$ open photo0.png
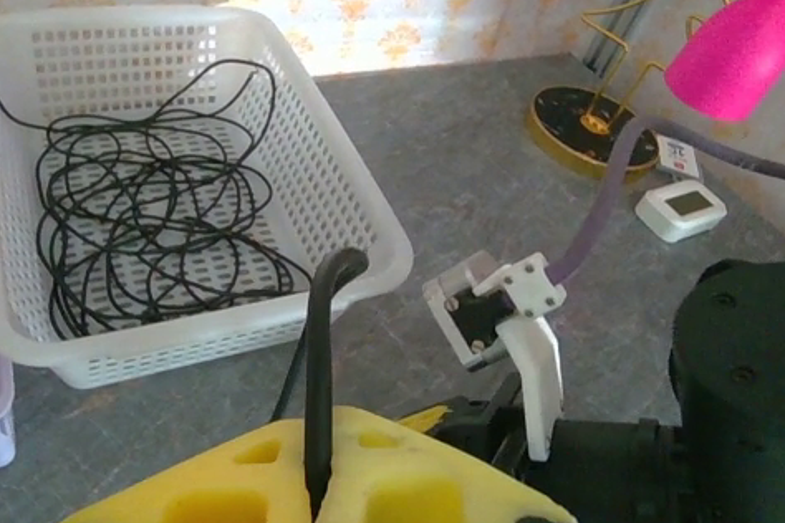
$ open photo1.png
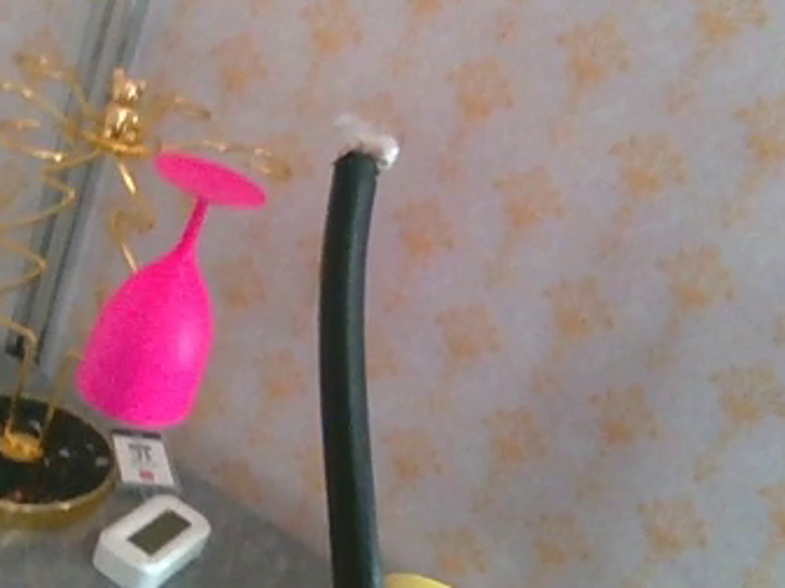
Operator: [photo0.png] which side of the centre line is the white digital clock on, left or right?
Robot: right
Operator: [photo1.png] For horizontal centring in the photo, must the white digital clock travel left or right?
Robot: right
